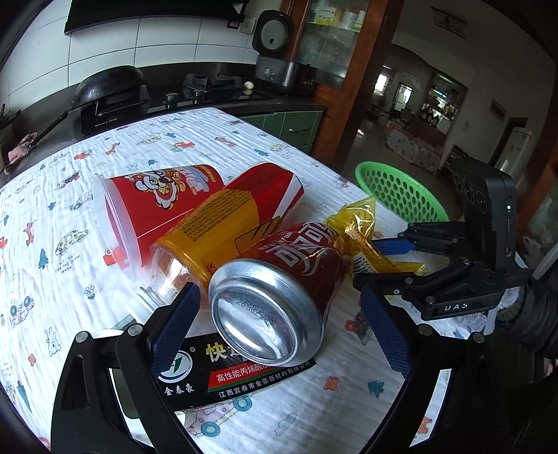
Looking at this photo, what's the depth of the red can at (279, 293)? A rough figure will do.

That's 82mm.

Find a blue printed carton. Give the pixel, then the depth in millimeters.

The camera can't see the blue printed carton from here.

